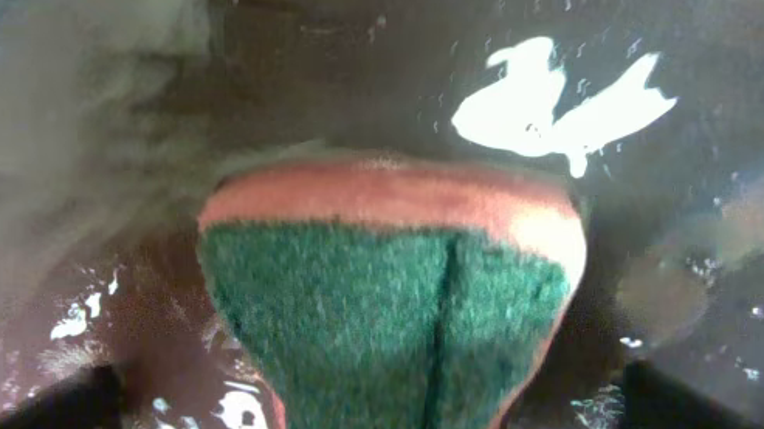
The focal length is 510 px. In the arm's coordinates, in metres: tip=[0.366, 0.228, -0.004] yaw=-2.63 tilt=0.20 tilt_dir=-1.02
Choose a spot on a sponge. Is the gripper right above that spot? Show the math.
Sponge: at (391, 304)
Spot straight below the gripper: (371, 380)
Offset right in the picture ~ 0.004 m
Offset up in the picture ~ 0.025 m
Picture right, in the arm's axes = (cos(yaw), sin(yaw)) = (cos(-2.63), sin(-2.63)) = (-0.872, -0.490)
Picture up, in the arm's axes = (-sin(yaw), cos(yaw)) = (0.490, -0.872)
Move = offset right * picture right + offset up * picture up = 0.004 * (-0.872, -0.490) + 0.025 * (0.490, -0.872) = (0.009, -0.024) m
Goal = tip + move = (0.366, 0.228) + (0.009, -0.024) = (0.375, 0.204) m
Length of the move = sqrt(0.009**2 + (-0.024)**2) = 0.026 m
Lined up (within 0.02 m)? 0.026 >= 0.02, so no
